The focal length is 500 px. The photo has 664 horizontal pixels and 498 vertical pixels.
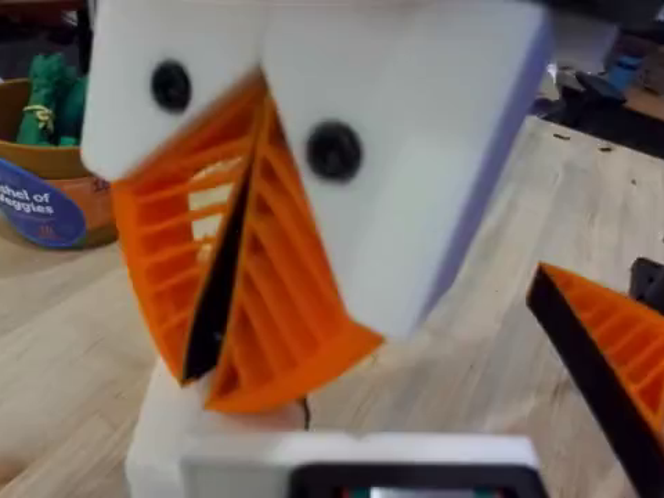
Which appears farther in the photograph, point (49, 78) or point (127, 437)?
point (49, 78)

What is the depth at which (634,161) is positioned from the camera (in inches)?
32.83

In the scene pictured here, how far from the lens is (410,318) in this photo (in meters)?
0.101

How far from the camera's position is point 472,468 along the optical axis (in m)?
0.094

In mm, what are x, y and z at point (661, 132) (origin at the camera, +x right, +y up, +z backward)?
(1010, 359, -1619)

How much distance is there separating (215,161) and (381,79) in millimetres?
53

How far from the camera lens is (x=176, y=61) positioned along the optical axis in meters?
0.112

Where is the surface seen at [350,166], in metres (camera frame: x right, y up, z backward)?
(0.003, 0.016, -0.098)

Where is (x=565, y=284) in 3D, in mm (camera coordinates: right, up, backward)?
(71, -11, -159)

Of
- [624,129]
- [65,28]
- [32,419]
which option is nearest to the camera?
[32,419]

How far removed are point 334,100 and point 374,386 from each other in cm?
29.0

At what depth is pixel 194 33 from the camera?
108mm

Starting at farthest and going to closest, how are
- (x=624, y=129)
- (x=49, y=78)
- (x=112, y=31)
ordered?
(x=624, y=129) → (x=49, y=78) → (x=112, y=31)

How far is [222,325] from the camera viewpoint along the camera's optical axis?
0.141 metres

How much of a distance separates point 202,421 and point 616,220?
0.645m

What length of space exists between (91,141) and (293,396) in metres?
0.086

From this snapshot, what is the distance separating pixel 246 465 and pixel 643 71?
201.5 cm

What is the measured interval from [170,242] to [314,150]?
0.209 ft

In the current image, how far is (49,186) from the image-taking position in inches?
13.94

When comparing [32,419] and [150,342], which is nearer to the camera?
[32,419]

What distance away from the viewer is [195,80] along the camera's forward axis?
11.1 centimetres

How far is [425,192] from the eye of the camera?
9.2cm

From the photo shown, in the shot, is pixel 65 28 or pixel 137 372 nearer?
pixel 137 372
